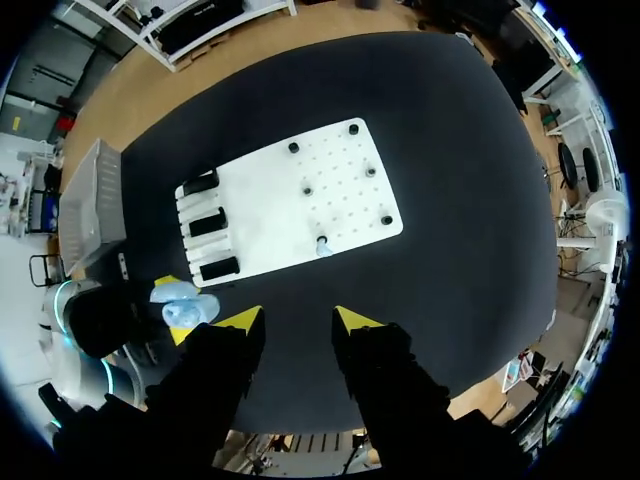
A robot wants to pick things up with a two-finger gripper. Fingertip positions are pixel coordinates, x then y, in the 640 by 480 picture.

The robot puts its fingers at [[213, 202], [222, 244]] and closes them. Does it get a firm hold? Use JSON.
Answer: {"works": true}

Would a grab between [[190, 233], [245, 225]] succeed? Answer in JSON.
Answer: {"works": true}

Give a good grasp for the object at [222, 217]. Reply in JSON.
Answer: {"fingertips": [[212, 209], [218, 239]]}

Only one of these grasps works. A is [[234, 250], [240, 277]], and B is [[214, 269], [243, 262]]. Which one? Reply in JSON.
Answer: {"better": "A", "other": "too_narrow"}

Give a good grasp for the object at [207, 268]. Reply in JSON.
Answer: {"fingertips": [[221, 251], [230, 282]]}

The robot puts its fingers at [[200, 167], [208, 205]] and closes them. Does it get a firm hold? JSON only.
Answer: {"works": true}

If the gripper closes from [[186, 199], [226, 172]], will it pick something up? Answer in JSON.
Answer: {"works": true}

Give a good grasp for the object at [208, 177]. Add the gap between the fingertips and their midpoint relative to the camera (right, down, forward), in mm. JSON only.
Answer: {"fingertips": [[202, 172], [207, 199]], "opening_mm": 43, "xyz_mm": [-145, -68, 270]}

